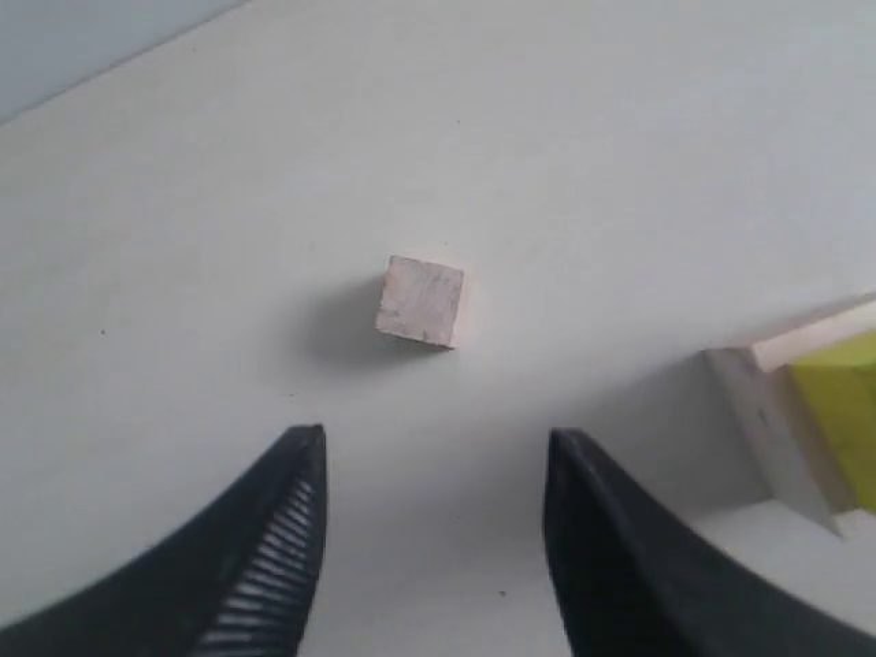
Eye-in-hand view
Which border of the frame, right or left, lies nearest the yellow cube at (835, 377)? Answer: Right
After rotating the image 180 degrees, does the yellow cube at (835, 377) appear to the left of the small pale wooden cube at (418, 311)? Answer: Yes
If the camera focused exactly on the small pale wooden cube at (418, 311), would the yellow cube at (835, 377) be blurred because it lies behind the focus or in front of the focus? Answer: In front of the focus
